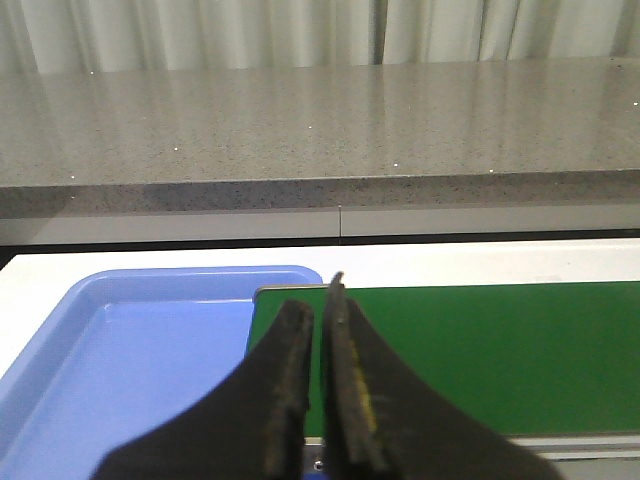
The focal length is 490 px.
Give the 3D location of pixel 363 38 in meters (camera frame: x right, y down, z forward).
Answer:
(0.095, -0.399, 1.097)

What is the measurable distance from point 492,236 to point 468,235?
3.0 cm

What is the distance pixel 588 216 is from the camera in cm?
60.4

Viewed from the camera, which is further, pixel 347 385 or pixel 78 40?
pixel 78 40

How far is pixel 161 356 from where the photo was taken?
18.07 inches

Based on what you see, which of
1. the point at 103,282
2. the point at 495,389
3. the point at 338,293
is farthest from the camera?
the point at 103,282

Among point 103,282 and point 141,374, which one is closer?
point 141,374

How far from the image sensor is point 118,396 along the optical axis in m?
0.42

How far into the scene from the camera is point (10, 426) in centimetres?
38.2

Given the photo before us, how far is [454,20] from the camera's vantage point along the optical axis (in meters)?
1.07

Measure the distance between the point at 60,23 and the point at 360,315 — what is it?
1.26 metres

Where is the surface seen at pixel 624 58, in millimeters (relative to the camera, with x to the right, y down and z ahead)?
(681, -357, 1109)

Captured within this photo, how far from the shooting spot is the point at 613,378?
33.3cm

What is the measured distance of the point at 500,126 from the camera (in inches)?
28.98

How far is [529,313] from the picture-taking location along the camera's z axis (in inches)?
15.55

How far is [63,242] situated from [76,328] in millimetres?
188

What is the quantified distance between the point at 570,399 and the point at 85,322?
43.6 centimetres

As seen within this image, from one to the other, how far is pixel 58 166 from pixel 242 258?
0.27 m

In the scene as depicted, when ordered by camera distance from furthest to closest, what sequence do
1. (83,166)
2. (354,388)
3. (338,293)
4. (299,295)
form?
(83,166) → (299,295) → (338,293) → (354,388)

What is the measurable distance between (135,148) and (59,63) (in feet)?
2.07

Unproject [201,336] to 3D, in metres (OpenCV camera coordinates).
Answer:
(-0.117, 0.116, 0.480)

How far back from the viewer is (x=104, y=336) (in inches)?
19.16

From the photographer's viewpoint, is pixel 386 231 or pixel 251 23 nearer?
pixel 386 231
